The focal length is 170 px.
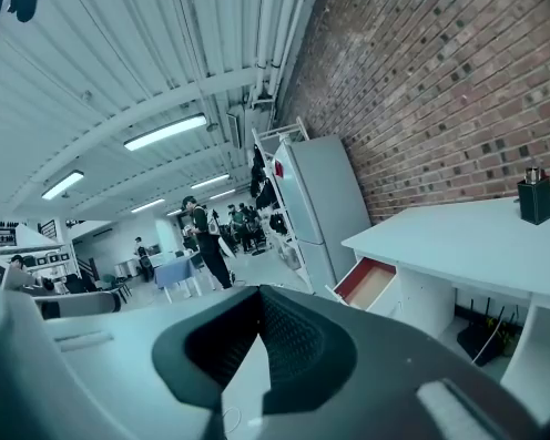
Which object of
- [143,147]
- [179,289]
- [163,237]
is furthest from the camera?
[163,237]

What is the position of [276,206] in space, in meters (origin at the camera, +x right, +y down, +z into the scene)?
(0.023, -0.174, 2.175)

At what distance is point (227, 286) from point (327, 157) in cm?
223.4

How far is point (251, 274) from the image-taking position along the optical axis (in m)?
3.177

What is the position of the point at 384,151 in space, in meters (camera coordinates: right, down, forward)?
(0.796, -0.475, 1.038)

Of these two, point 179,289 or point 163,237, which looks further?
point 163,237

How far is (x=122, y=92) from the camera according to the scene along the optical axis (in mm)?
1146

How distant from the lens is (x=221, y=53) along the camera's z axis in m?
1.310

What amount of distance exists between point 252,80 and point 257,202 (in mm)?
2033

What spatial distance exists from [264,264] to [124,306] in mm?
3506

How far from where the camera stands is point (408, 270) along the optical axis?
2.012 ft

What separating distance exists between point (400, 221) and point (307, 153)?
2.707 ft

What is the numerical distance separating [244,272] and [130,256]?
3482 millimetres

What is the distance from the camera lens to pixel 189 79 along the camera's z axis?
1482 millimetres

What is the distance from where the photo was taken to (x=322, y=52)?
3.397 feet

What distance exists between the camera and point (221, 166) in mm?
4273

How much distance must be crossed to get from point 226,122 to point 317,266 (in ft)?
9.565

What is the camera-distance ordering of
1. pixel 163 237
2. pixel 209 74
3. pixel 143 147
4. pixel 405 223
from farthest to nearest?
pixel 163 237 → pixel 143 147 → pixel 209 74 → pixel 405 223

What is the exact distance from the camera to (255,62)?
5.292 ft

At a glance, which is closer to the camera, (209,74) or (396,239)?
(396,239)

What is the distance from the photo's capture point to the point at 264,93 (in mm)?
1931

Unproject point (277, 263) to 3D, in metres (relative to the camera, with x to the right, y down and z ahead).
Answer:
(0.061, 0.869, 3.327)

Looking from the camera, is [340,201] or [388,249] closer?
[388,249]
